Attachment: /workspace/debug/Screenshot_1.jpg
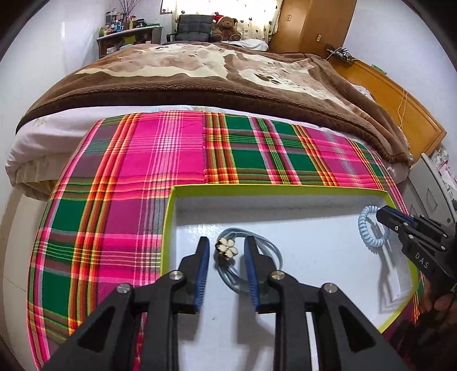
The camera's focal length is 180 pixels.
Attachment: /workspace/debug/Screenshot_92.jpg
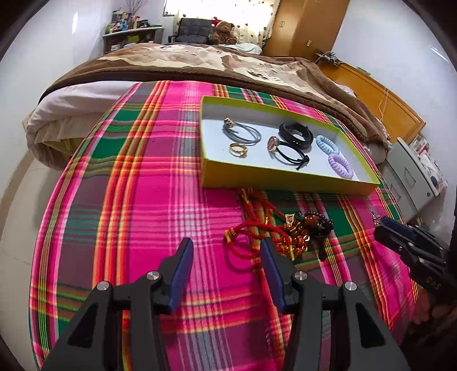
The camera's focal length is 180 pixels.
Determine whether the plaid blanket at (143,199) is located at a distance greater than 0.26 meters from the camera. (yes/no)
no
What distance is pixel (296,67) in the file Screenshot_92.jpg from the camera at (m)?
1.242 meters
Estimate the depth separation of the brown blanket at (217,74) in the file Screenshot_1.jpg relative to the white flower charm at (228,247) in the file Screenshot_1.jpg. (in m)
0.394 meters
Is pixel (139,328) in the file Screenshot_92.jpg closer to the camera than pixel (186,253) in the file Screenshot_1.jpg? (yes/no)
yes
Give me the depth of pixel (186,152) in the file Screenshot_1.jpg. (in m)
0.189 meters
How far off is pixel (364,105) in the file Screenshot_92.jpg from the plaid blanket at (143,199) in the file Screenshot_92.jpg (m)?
1.231 meters
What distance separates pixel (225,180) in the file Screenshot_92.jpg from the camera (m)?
0.159 meters
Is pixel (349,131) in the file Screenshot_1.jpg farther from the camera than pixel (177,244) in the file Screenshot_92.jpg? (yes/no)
yes
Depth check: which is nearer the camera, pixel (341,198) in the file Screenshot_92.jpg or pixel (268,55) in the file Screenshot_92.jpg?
pixel (341,198) in the file Screenshot_92.jpg
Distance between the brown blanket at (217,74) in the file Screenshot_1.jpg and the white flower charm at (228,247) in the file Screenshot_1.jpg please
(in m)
0.613 meters
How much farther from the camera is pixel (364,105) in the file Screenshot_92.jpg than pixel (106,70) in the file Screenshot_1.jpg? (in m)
0.329 meters
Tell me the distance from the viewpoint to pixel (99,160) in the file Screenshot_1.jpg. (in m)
0.163 meters
